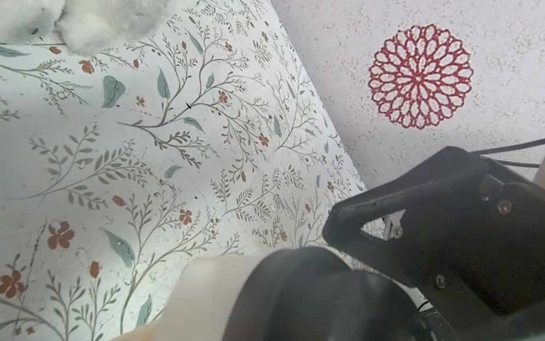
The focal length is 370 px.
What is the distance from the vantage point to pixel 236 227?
0.356 metres

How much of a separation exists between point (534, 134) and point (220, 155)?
536 millimetres

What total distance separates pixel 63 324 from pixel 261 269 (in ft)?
0.586

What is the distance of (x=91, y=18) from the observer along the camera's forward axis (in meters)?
0.268

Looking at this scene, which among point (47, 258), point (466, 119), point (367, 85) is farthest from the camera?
point (367, 85)

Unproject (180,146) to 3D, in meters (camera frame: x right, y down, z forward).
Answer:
(-0.084, -0.021, 0.334)

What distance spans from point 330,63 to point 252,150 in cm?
36.7

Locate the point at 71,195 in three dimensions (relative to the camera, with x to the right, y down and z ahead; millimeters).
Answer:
(-130, 15, 239)

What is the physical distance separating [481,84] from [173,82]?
0.520 metres

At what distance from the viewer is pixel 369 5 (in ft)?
2.129

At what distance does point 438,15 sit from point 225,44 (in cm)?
38.1

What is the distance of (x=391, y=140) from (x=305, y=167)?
27.8 centimetres

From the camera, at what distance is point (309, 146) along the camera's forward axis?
0.546 m

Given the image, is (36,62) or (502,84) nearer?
(36,62)

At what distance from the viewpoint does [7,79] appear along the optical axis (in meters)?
0.230

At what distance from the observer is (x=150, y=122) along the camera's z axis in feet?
1.030

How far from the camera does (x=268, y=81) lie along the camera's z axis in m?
0.518

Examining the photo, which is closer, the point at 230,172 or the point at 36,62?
the point at 36,62

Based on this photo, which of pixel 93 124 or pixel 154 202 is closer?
pixel 93 124

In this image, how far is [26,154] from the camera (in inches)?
8.86

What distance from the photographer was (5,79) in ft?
0.751

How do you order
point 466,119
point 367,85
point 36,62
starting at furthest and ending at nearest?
1. point 367,85
2. point 466,119
3. point 36,62

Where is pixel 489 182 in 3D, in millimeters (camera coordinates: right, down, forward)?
(85, 4, 145)
